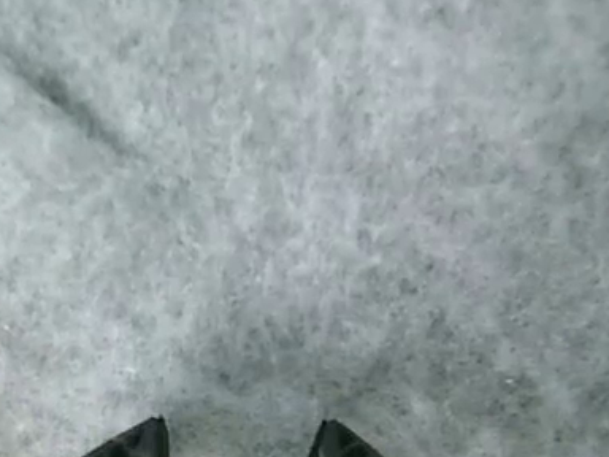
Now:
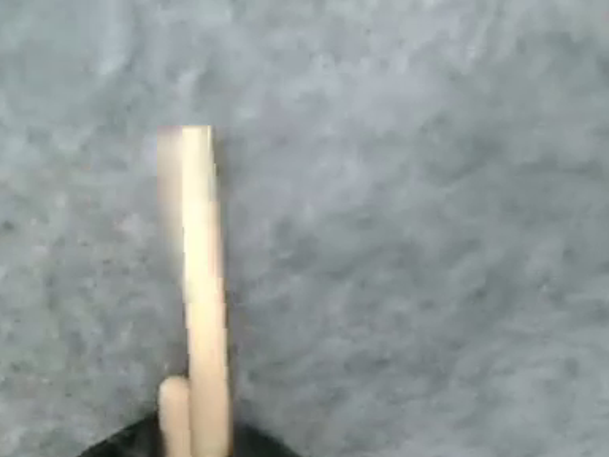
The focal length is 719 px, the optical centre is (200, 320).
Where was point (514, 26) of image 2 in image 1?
out of view
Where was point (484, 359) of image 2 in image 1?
out of view
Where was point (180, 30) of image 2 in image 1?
out of view
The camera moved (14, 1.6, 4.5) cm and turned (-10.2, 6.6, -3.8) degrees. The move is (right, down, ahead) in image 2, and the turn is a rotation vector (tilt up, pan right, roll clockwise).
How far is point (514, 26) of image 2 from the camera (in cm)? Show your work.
Match in image 1: out of view, so can't triangulate
Estimated depth ~ 11.1 cm
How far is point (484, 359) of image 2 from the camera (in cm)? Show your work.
Match in image 1: out of view, so can't triangulate
Estimated depth ~ 13.2 cm
